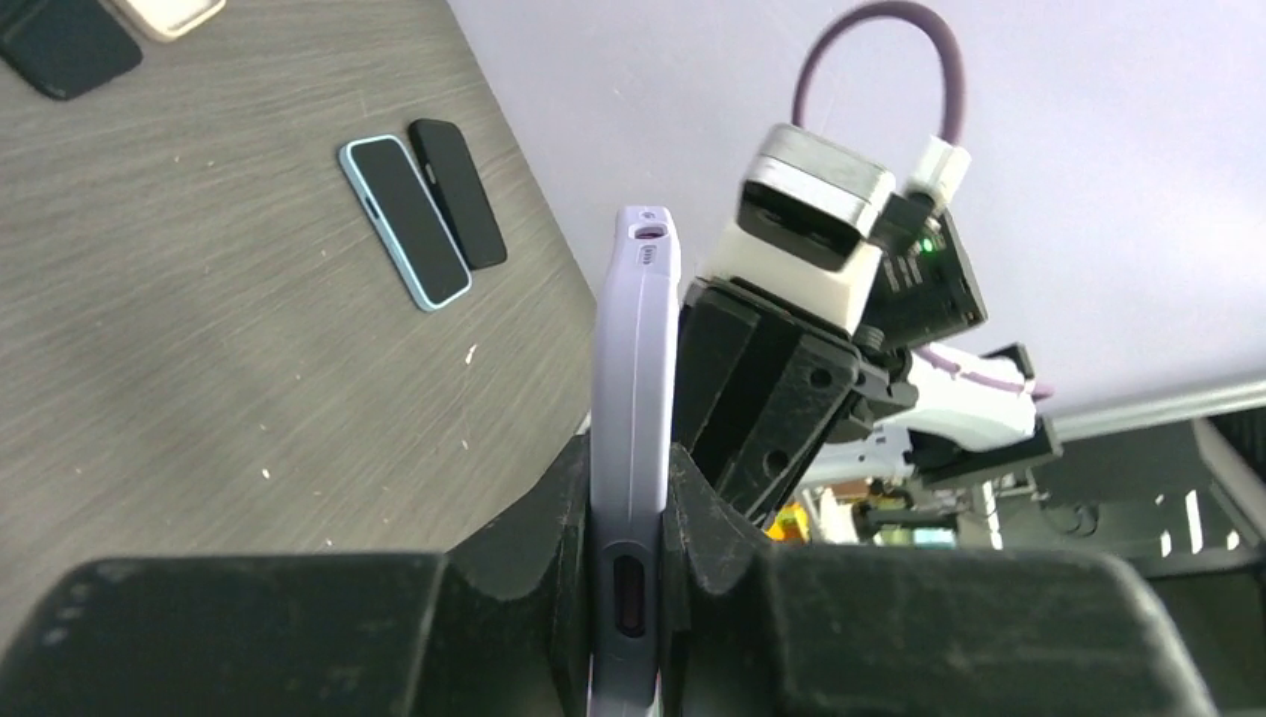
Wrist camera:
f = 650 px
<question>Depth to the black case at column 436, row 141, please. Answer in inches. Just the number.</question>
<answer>24.6</answer>
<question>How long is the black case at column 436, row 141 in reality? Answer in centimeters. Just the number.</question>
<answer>15.1</answer>
